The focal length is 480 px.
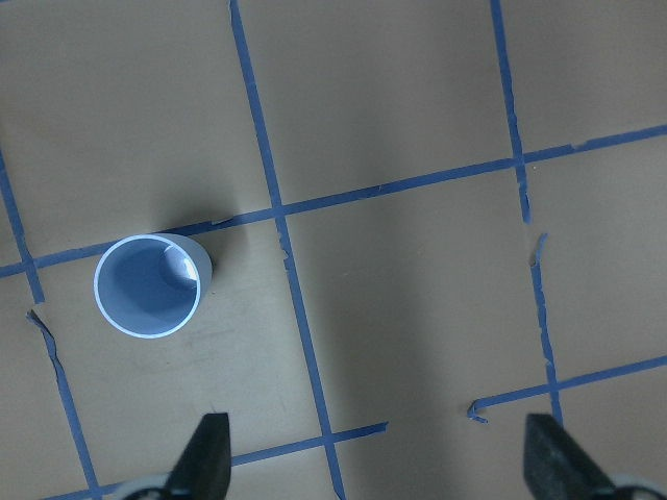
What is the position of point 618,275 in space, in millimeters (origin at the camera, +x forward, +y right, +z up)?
(498, 291, -24)

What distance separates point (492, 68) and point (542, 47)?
5.3 cm

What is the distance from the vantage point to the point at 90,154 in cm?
45.1

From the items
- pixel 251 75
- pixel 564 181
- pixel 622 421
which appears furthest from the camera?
pixel 622 421

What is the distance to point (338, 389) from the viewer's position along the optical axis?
49.3 centimetres

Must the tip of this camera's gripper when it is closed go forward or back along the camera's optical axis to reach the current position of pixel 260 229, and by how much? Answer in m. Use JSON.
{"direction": "forward", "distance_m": 0.309}

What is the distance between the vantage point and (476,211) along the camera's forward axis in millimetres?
480

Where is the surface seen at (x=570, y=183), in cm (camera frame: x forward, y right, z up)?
(48.3, 23.4, 6.8)

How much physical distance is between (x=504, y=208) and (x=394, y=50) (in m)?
0.19

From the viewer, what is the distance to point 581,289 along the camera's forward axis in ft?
1.63

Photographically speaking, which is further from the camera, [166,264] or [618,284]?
[618,284]

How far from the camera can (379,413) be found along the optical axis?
499 mm

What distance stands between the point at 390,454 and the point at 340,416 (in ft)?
0.22

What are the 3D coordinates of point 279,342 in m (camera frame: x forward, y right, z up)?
(0.484, -0.057, -0.090)

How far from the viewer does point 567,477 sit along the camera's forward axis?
0.12 meters

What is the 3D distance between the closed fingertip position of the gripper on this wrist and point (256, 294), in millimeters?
330

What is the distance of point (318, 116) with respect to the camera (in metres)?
0.46

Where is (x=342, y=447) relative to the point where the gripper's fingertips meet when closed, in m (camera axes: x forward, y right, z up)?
(0.341, -0.006, -0.145)

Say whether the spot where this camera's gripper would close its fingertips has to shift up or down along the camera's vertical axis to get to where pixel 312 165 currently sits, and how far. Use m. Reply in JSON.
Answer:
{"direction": "up", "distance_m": 0.141}

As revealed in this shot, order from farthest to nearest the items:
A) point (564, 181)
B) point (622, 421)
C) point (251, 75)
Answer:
point (622, 421) > point (564, 181) > point (251, 75)

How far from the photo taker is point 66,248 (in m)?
0.46

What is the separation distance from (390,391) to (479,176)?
23.5 cm

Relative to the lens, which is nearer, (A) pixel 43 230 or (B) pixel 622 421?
(A) pixel 43 230

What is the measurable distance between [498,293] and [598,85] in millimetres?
226

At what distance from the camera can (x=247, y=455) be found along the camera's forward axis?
1.627ft

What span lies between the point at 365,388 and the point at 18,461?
356 millimetres

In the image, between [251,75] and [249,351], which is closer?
[251,75]
